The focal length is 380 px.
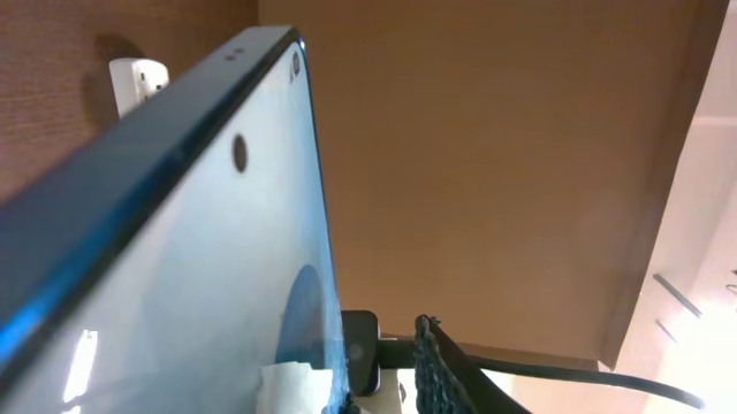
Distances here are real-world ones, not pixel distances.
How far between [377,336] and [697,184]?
2.961m

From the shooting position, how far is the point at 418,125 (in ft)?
2.396

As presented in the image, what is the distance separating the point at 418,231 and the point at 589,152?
35.9 cm

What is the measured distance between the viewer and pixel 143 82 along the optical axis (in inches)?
14.76

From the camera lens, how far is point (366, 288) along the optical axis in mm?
874

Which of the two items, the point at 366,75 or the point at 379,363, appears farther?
the point at 366,75

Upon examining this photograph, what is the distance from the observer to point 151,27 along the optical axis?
1.367 feet

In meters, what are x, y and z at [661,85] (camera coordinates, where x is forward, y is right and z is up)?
(0.640, 0.506, 0.211)

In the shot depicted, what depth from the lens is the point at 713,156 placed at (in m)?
2.256

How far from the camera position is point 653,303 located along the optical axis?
8.604ft

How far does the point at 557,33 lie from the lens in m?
0.643

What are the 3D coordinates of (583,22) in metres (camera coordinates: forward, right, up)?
(0.631, 0.365, 0.316)

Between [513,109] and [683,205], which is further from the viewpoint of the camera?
[683,205]

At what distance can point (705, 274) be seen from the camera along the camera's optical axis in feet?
8.133

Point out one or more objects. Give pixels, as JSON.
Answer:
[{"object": "phone", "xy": [219, 253]}]

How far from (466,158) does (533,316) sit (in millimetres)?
397

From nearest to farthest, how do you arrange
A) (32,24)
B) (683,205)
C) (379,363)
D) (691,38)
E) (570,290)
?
1. (379,363)
2. (32,24)
3. (691,38)
4. (570,290)
5. (683,205)

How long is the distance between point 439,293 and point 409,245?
0.137 m
